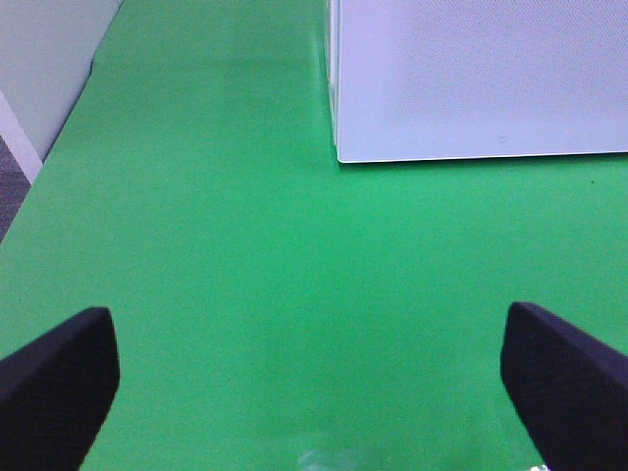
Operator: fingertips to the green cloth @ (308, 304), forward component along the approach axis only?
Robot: Roughly 25.9 cm
